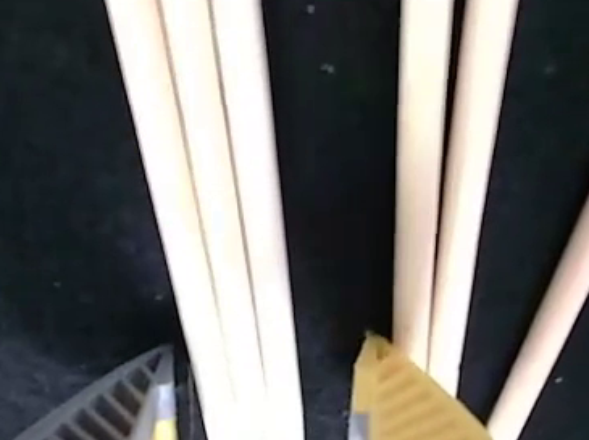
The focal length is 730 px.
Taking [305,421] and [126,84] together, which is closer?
[126,84]

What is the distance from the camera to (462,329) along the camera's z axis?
125 mm

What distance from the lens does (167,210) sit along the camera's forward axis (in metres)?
0.102

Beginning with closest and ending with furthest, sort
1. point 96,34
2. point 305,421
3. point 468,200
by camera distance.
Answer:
point 96,34 → point 468,200 → point 305,421

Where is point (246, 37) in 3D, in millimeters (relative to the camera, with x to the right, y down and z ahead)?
(-6, -22, 89)

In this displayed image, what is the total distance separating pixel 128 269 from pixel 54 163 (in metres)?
0.021

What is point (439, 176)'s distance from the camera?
10.8cm

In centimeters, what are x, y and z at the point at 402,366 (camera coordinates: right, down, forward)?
(1.6, 2.2, 11.3)

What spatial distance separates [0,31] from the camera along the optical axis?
85mm

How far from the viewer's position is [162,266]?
0.109m

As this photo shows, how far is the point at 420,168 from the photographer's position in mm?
104

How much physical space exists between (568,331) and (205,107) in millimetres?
76

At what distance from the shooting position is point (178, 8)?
86 mm

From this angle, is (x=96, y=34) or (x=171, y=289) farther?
(x=171, y=289)

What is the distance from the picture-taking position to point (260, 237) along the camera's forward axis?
0.106 meters

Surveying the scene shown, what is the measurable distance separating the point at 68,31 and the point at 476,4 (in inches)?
1.95

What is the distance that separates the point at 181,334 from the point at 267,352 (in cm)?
1.4

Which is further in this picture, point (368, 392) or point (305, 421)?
point (305, 421)

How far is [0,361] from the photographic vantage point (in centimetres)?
11.1

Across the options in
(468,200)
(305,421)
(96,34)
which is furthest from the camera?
(305,421)

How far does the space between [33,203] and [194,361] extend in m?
0.039

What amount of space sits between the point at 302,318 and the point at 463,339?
1.17 inches

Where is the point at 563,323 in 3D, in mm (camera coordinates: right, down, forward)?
(45, 17, 128)
